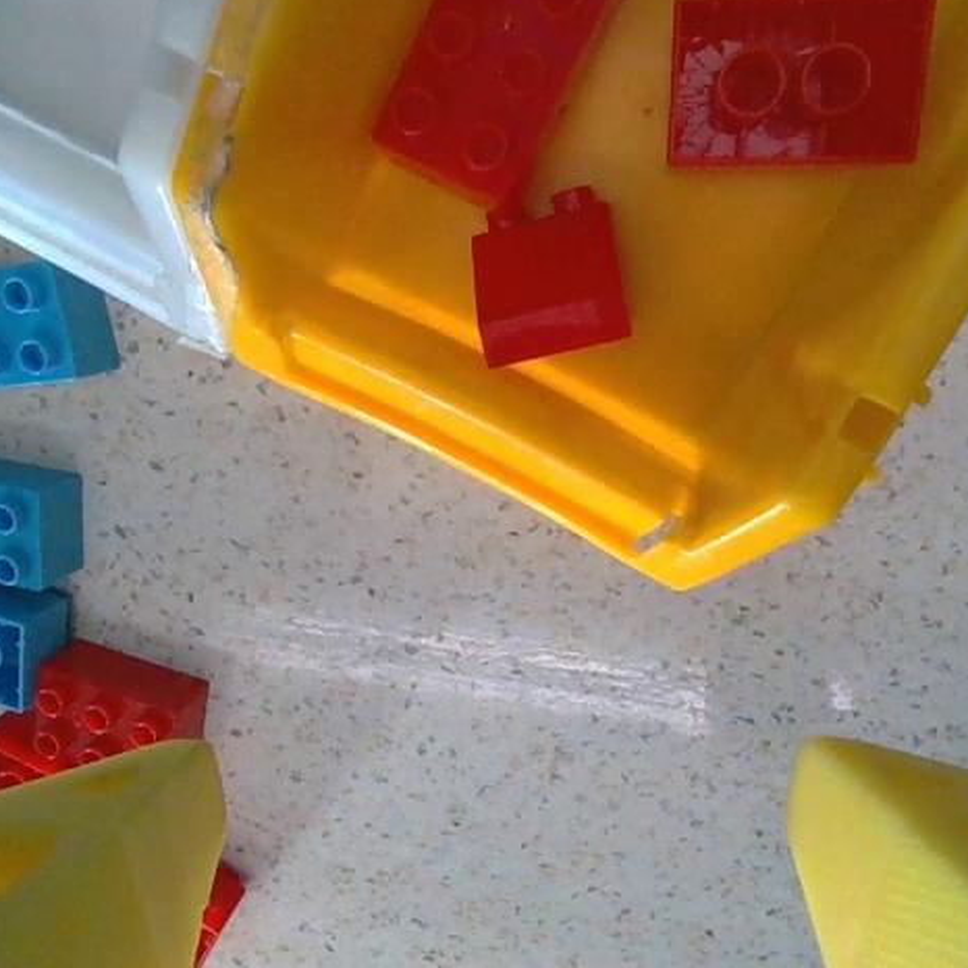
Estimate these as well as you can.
Query: In a left-to-right mirrored copy of this picture, which half holds the red brick @ (96, 707): right or left?
Result: right
Query: Someone facing the camera is told to glance toward the red brick @ (96, 707). With 12 o'clock straight ahead, should they glance nearer 3 o'clock or 9 o'clock?
Result: 3 o'clock
